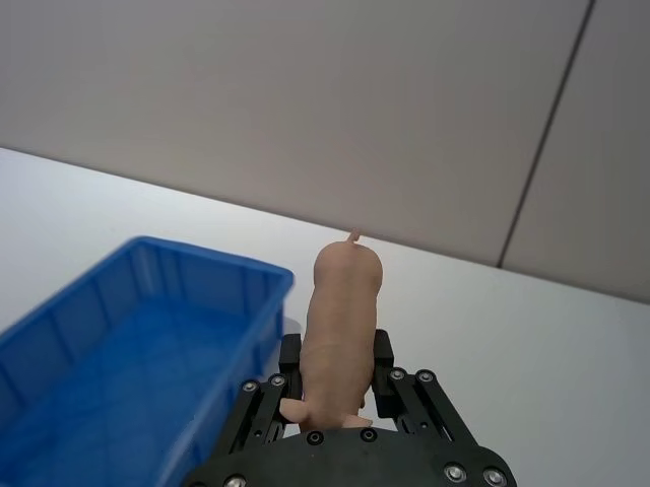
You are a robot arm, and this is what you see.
Distance of point (x=470, y=163) from the lens?

Approximately 0.472m.

What's the 3D distance point (x=584, y=344) to point (x=452, y=111)?

approx 0.285m

Which of point (x=584, y=344) and point (x=293, y=114) is at the front, depth-wise?

Point (x=584, y=344) is closer.

In terms of distance to the camera, which is greater: point (x=360, y=199) or point (x=452, y=111)?

My answer is point (x=360, y=199).

Point (x=577, y=148) vs point (x=459, y=230): is the first one nearer the camera? (Y/N)

Y

Calculate the distance from point (x=459, y=230) to point (x=470, y=163).

About 0.091m apart.

